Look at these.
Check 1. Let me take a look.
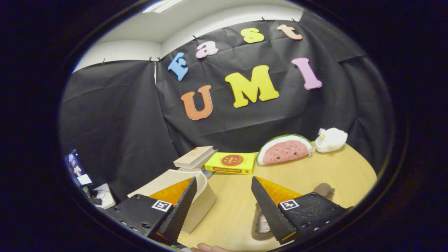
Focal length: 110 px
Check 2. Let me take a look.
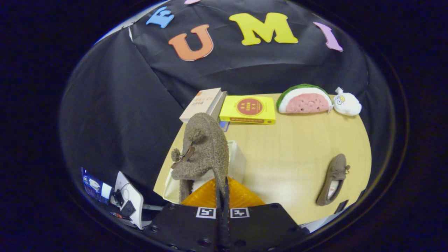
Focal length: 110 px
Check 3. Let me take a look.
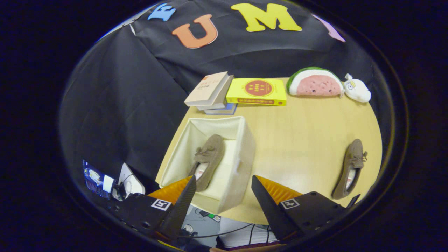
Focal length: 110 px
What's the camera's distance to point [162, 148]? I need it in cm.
Point [162, 148] sits about 90.1 centimeters away.
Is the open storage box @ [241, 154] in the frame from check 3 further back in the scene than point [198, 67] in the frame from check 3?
nope
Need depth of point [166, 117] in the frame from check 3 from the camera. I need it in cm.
88.7 centimeters, roughly.
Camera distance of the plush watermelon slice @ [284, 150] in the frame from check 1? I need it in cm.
50.0 centimeters from the camera.
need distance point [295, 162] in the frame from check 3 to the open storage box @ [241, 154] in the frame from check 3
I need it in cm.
I'd say 20.0 centimeters.
